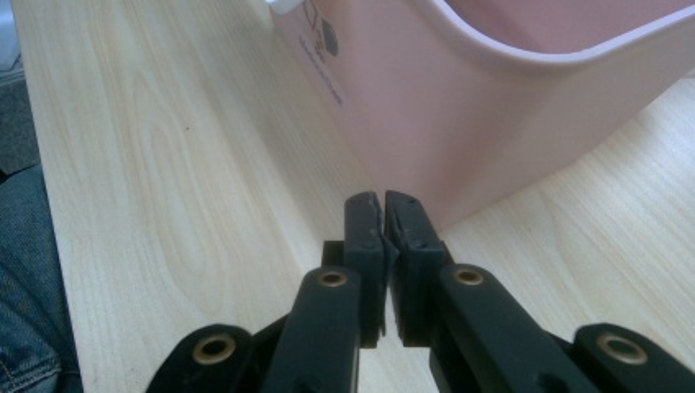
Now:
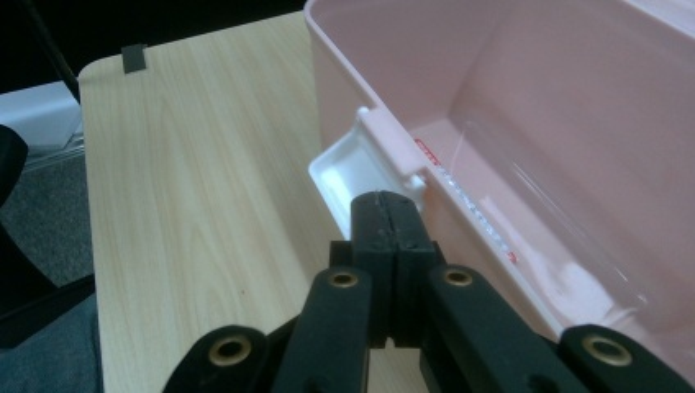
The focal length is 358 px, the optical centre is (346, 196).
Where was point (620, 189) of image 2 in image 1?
[554, 26]
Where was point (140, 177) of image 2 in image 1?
[76, 29]
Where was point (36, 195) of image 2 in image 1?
out of view
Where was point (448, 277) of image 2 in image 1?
on the gripper
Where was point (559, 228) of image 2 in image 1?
hidden
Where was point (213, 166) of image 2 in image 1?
[156, 19]
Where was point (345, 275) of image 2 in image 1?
on the gripper
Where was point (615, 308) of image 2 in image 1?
hidden
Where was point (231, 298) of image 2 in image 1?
[175, 133]
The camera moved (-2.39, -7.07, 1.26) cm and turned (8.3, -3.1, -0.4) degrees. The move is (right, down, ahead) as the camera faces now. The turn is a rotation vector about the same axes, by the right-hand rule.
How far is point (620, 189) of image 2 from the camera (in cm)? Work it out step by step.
Match in image 1: (554, 26)
Lens distortion: small
Without the rotation = (554, 26) rotated by (-8.3, 3.1, 0.4) degrees = (569, 83)
Shift in y = 83 − 189 = -106 px
Pixels from centre = 83 − 196 = -113 px
Depth = (focal length × move down − pixels from centre × move ahead) / shift = (358 × (-7.07) − (-113) × 1.26) / (-106) = (-2531.06 − (-142.38)) / (-106) = -2388.68 / (-106) = 22.5 cm
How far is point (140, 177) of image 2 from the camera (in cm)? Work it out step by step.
Match in image 1: (76, 29)
Lens distortion: small
Without the rotation = (76, 29) rotated by (-8.3, 3.1, 0.4) degrees = (119, 92)
Shift in y = 92 − 177 = -85 px
Pixels from centre = 92 − 196 = -104 px
Depth = (focal length × move down − pixels from centre × move ahead) / shift = (358 × (-7.07) − (-104) × 1.26) / (-85) = (-2531.06 − (-131.04)) / (-85) = -2400.02 / (-85) = 28.2 cm
